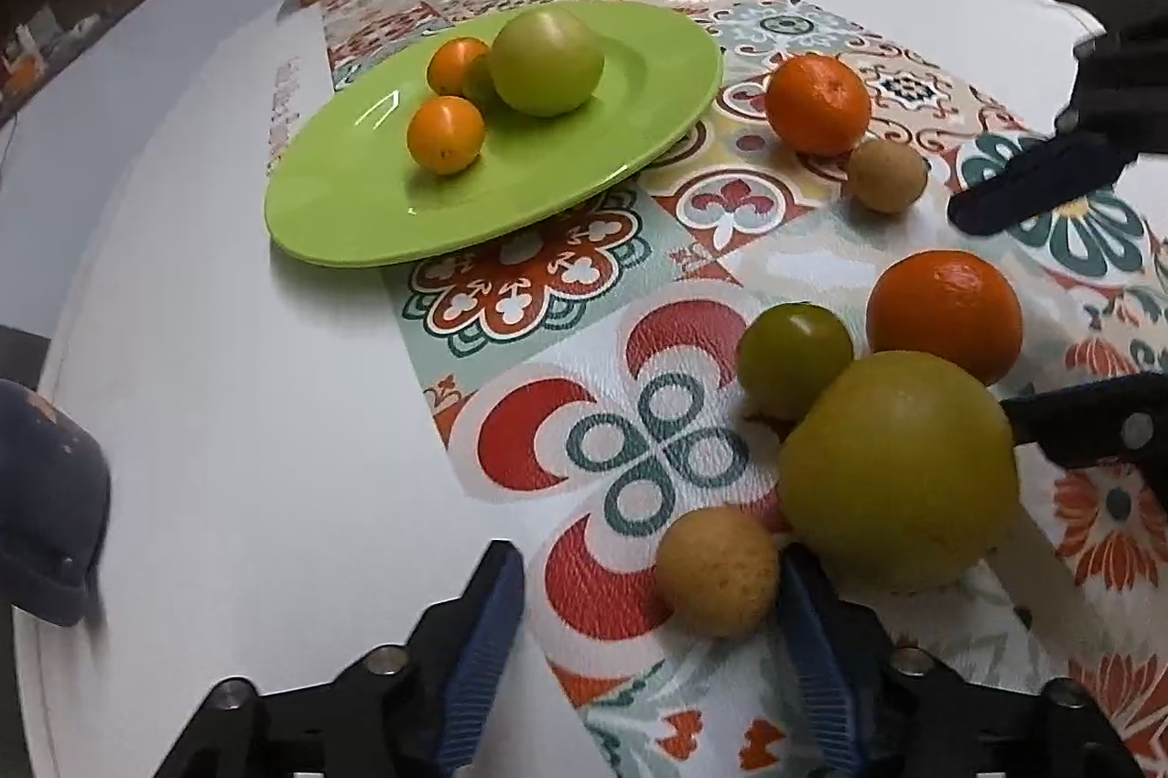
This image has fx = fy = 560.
the small round tan fruit at [717, 572] width (real) (cm) ... 2.6
range to the green apple at [547, 61] (cm) ... 18.7
closer to viewer the small round tan fruit at [717, 572] vs the smooth green plate at [341, 215] ... small round tan fruit
